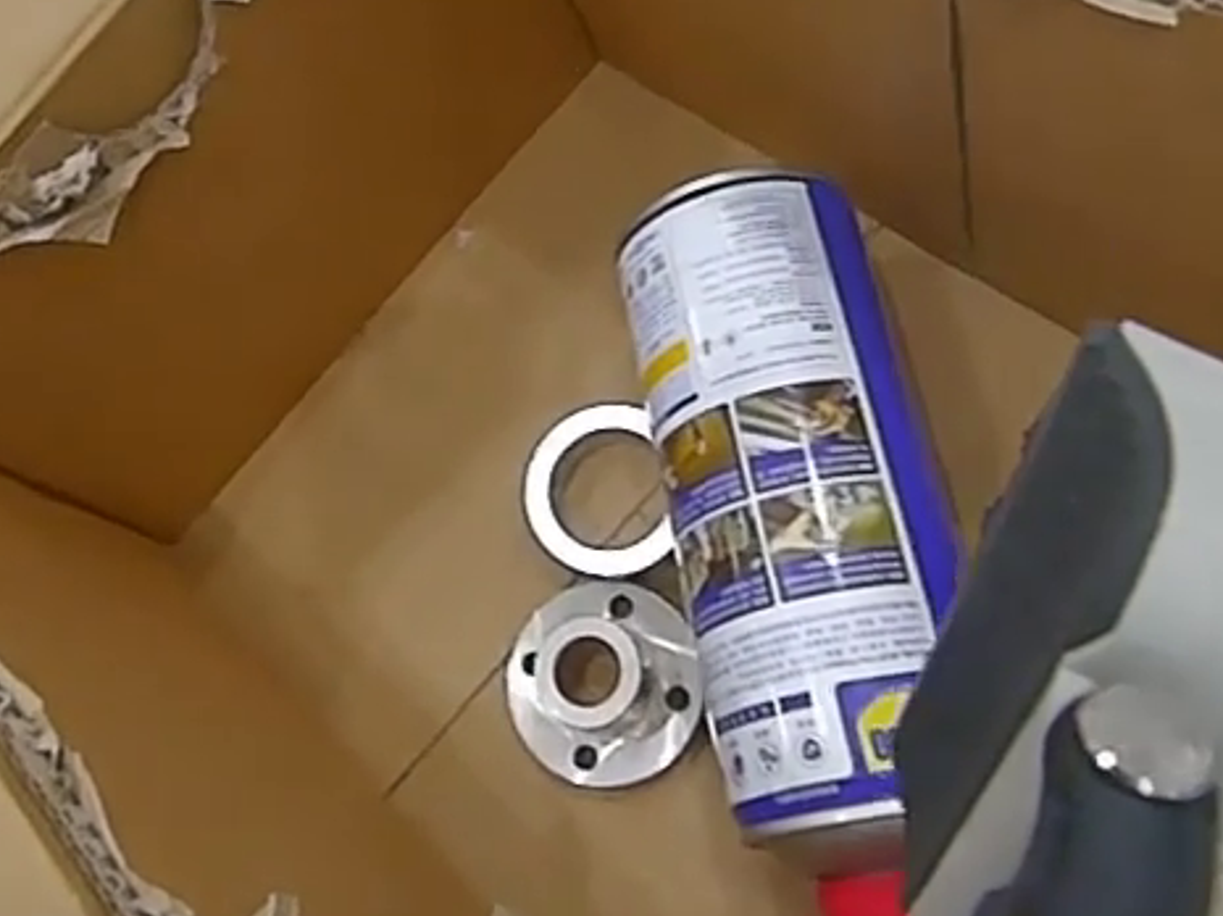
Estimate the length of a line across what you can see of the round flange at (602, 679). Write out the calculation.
Actual span ~ 5.2 cm
Edges: (575, 588), (633, 782)
Apparent span = sqrt((633 - 575)**2 + (782 - 588)**2) = 202 px
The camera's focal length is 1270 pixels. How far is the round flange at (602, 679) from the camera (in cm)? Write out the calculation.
Distance from the camera = focal length * actual span / apparent span = 1270 * 5.2 / 202 = 32.7 cm
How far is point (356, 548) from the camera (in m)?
0.400
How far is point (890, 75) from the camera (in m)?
0.305
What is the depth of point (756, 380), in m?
0.302
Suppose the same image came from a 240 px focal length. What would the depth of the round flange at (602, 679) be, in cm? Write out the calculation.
Distance from the camera = focal length * actual span / apparent span = 240 * 5.2 / 202 = 6.2 cm
